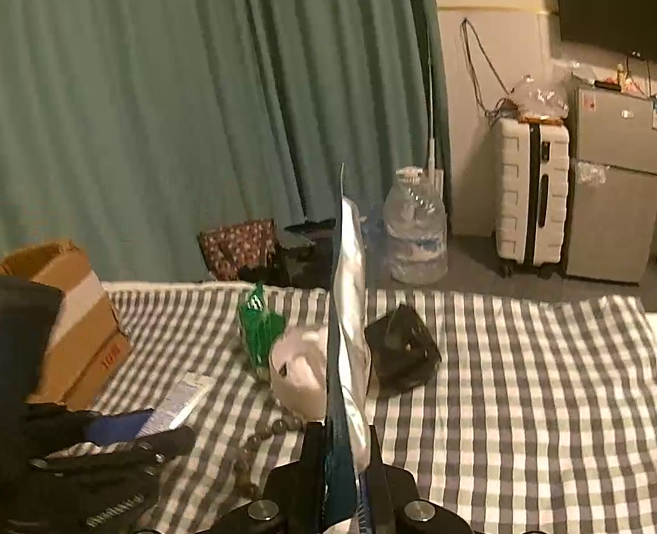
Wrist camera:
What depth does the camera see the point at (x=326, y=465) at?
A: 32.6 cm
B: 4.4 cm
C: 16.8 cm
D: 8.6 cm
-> D
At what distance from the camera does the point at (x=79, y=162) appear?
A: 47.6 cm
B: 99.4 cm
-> B
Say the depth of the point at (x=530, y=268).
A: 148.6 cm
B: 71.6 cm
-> A
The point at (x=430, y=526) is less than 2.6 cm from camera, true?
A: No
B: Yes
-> A
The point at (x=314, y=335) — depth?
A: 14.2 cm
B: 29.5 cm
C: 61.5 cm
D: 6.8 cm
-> B
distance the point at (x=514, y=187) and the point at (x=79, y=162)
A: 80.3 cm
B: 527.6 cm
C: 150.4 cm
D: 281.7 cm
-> C
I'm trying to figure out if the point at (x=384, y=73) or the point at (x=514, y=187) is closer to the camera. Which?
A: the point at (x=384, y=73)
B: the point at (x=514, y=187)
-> B
